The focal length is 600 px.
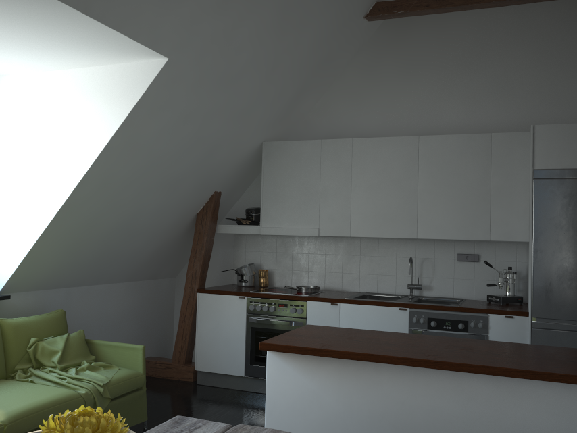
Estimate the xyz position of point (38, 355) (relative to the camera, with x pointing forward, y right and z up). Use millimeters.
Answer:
(4120, -1736, -968)

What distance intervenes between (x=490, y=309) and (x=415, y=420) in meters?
2.33

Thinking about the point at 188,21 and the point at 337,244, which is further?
the point at 337,244

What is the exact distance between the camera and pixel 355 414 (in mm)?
2804

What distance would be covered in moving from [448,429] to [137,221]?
3.31 metres

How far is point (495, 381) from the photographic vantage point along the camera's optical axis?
8.51ft

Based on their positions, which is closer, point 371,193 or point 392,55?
point 371,193

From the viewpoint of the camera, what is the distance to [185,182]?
527cm

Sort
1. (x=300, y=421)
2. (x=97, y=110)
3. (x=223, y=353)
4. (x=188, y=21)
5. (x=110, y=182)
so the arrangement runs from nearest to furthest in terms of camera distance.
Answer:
1. (x=300, y=421)
2. (x=188, y=21)
3. (x=97, y=110)
4. (x=110, y=182)
5. (x=223, y=353)

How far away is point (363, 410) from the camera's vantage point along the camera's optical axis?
279 cm

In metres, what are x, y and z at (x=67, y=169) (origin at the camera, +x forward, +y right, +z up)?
(4.17, -1.56, 0.33)

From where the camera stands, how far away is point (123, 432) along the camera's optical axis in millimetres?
934

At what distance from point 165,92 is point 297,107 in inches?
78.4

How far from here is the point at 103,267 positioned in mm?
5256

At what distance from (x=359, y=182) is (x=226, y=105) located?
1.44m

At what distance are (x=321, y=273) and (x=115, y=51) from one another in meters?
3.15

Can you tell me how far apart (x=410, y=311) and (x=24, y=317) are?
2989 mm

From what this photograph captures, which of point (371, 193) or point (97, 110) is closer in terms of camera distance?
point (97, 110)

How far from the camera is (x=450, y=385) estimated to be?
8.72 ft

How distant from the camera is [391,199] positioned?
5.37m

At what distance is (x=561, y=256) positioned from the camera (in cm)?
458

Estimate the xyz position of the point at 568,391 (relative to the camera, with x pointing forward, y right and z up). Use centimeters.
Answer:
(249, 114, -71)

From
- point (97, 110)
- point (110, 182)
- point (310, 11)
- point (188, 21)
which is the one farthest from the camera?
point (310, 11)
